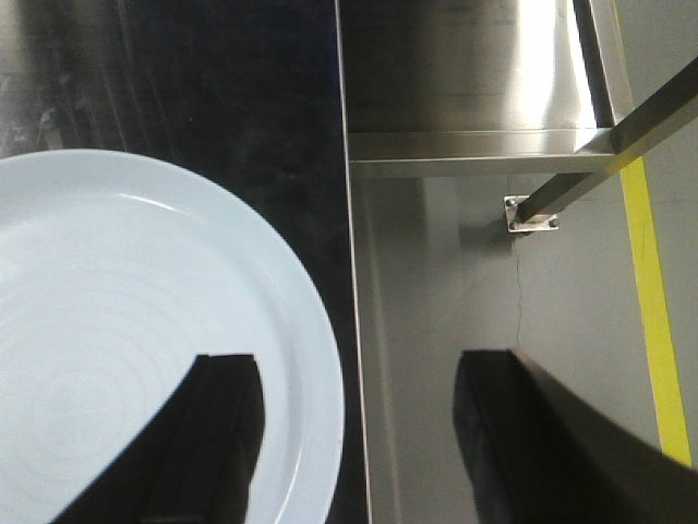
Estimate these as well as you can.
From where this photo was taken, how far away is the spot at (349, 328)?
8.3 in

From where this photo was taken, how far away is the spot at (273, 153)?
9.2 in

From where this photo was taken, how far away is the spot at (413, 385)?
40.9 in

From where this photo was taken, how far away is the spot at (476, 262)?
44.4 in

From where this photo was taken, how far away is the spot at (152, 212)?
8.4 in

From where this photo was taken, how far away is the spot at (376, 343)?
41.8 in

